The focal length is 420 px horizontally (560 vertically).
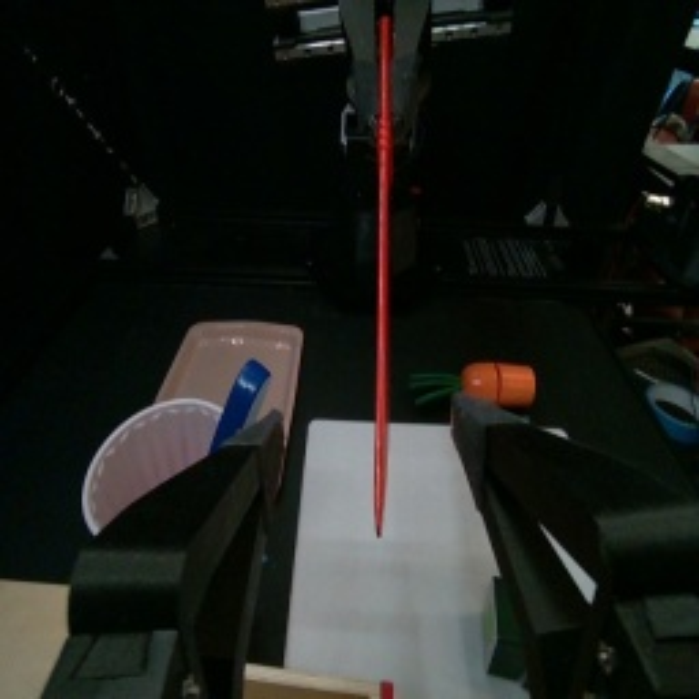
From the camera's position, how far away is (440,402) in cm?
45.2
